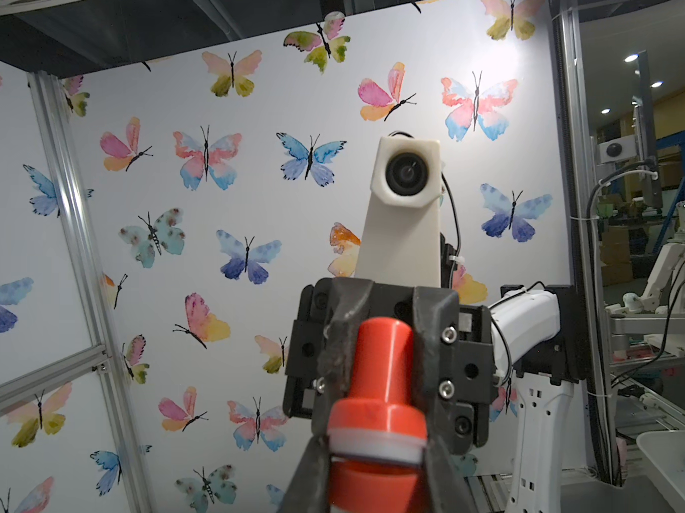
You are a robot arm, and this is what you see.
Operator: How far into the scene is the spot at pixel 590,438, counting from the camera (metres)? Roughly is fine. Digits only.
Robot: 0.65
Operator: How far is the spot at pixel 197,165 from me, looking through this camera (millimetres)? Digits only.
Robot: 716
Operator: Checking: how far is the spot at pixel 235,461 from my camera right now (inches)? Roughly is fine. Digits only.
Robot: 31
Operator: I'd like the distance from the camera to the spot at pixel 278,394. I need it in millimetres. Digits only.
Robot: 761
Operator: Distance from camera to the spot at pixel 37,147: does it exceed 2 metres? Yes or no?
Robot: No.
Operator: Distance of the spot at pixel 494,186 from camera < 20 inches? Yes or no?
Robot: No.
